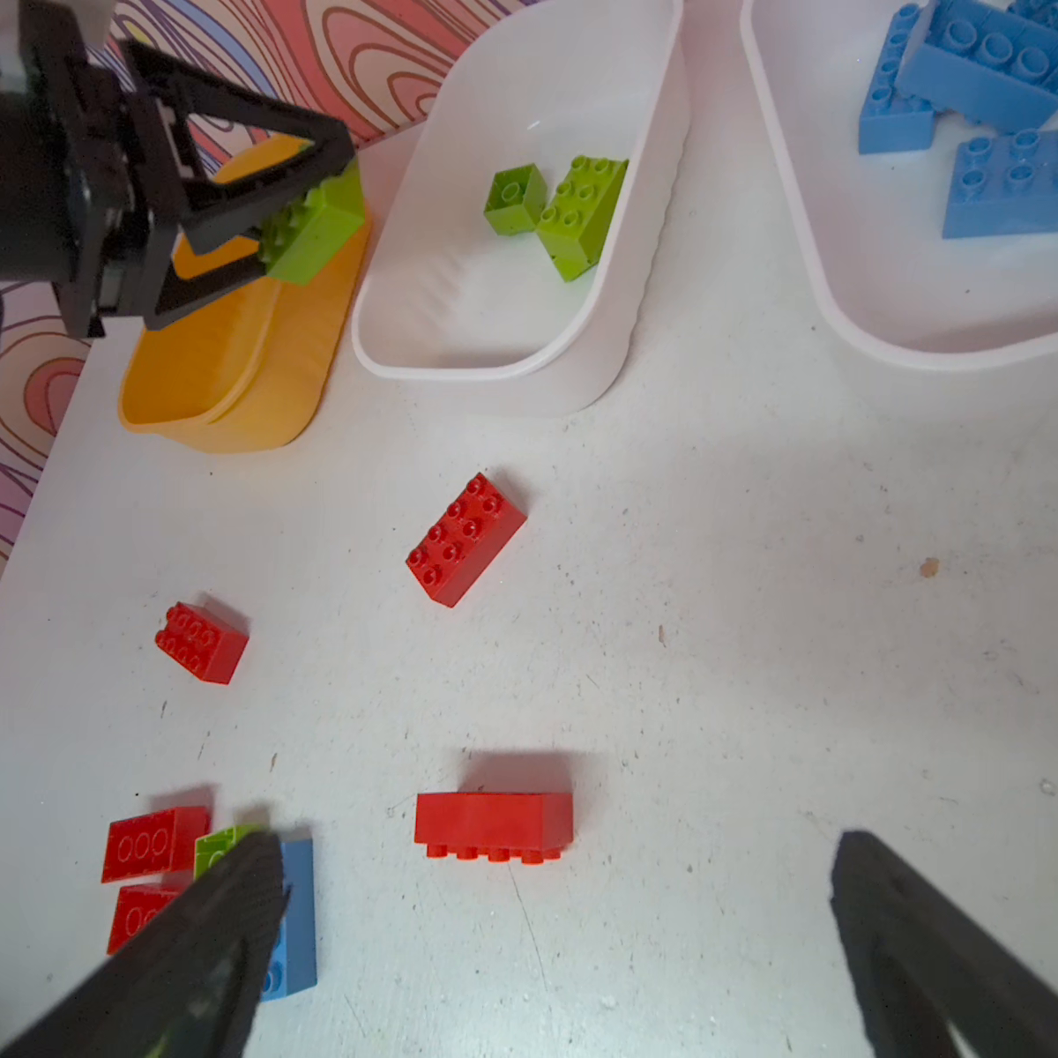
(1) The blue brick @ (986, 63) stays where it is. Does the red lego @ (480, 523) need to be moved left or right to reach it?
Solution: Right
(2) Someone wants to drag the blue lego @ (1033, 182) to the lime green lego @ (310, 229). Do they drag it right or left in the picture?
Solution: Left
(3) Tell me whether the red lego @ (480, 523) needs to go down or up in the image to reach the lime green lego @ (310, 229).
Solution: Up
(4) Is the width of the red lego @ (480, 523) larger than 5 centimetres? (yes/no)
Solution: No
